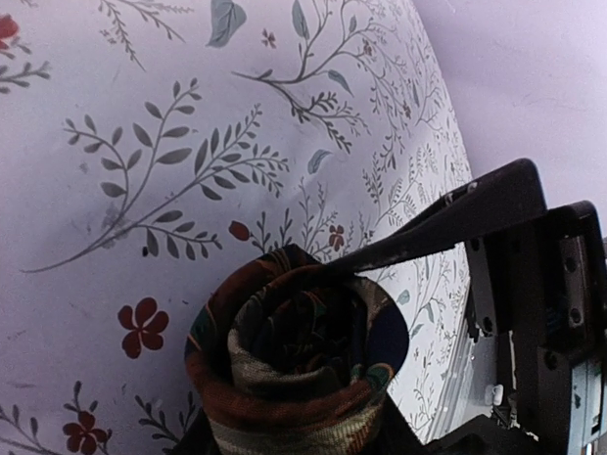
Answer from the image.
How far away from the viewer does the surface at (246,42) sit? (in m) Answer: About 0.13 m from the camera.
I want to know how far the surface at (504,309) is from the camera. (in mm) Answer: I'd estimate 130 mm.
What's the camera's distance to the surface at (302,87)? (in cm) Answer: 16 cm or so.
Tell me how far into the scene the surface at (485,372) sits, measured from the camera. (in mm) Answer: It's 528 mm away.
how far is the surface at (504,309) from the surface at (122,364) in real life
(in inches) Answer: I'd say 6 in.
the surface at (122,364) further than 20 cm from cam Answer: no
